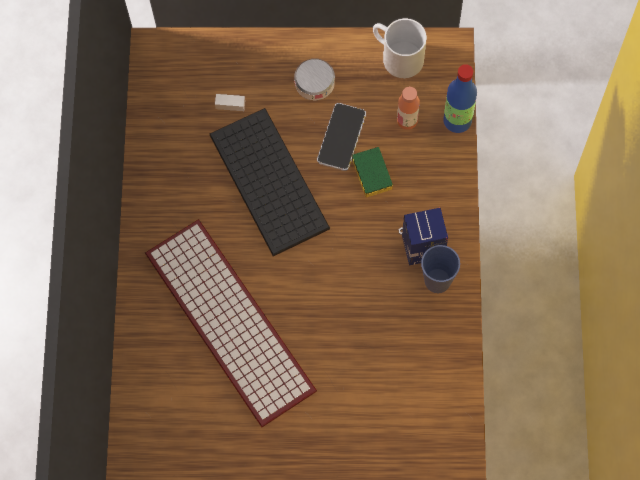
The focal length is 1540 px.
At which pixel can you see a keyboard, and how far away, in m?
(269, 182), 3.168 m

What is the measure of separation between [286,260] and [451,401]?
0.439 metres

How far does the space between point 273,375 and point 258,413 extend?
81 mm

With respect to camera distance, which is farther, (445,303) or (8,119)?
(8,119)

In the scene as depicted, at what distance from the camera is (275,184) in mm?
3166

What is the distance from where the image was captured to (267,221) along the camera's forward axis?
3.139 metres

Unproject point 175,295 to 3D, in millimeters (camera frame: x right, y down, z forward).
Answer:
(-290, 111, 3093)

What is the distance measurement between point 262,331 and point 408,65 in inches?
25.09

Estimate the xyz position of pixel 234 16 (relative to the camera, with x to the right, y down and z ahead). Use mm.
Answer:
(-213, -557, 3839)

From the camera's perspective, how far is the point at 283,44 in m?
3.293

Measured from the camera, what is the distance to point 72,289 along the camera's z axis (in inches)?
103.04

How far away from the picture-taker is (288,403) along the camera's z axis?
3.014 meters

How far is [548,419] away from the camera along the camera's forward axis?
3.890m

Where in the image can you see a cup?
(439, 267)

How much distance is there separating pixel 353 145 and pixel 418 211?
0.196 metres

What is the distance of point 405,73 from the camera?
3240 mm

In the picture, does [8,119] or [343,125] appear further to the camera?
[8,119]

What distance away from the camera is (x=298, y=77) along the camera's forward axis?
3.227 meters

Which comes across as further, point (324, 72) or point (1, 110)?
point (1, 110)
